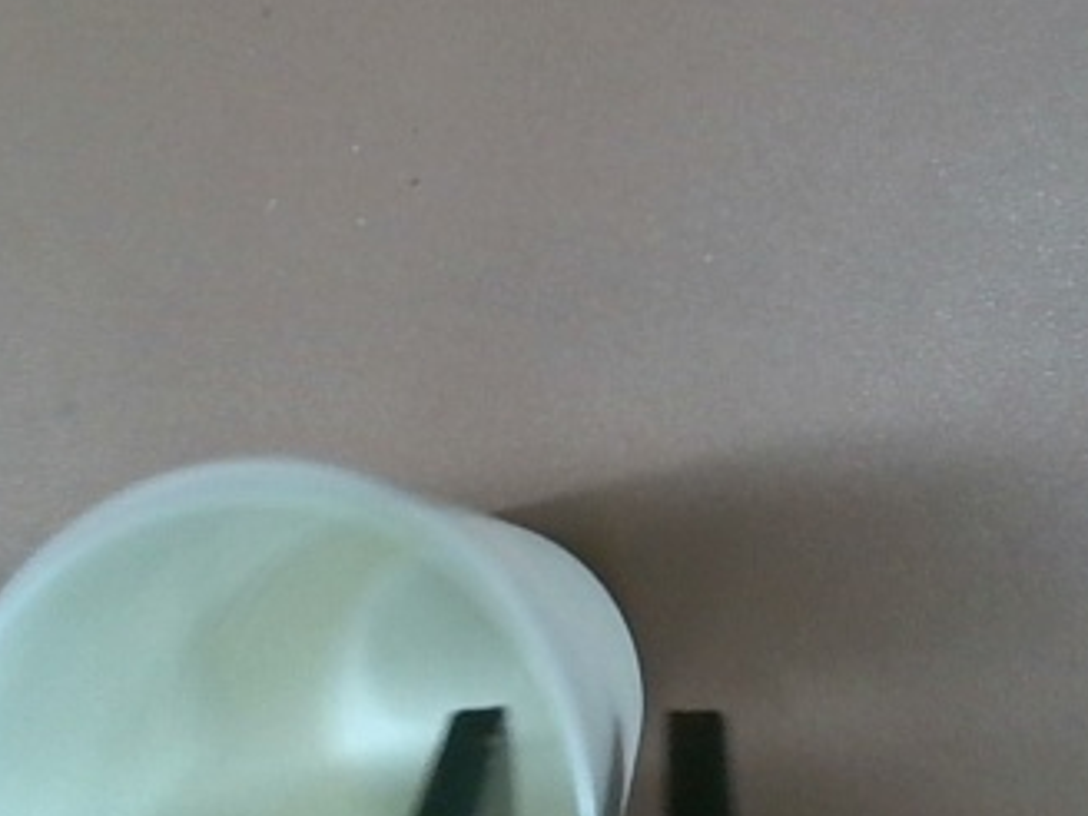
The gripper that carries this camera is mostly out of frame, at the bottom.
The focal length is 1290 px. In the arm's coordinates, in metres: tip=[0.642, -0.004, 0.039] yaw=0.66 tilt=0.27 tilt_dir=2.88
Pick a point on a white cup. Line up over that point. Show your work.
White cup: pixel (207, 694)
Where the gripper would land: (583, 777)
Offset right in the image: about -0.052 m
Offset up in the image: about 0.010 m
Image right, in the arm's axes = (cos(yaw), sin(yaw)) = (cos(0.66), sin(0.66)) = (0.790, 0.613)
Image up, in the arm's axes = (-sin(yaw), cos(yaw)) = (-0.613, 0.790)
Move = offset right * image right + offset up * image up = -0.052 * (0.790, 0.613) + 0.010 * (-0.613, 0.790) = (-0.047, -0.024) m
Target = tip + move = (0.642, -0.004) + (-0.047, -0.024) = (0.595, -0.028) m
Length of the move = sqrt((-0.047)^2 + (-0.024)^2) = 0.053 m
Lined up before the move (within 0.02 m)? 0.053 >= 0.02, so no
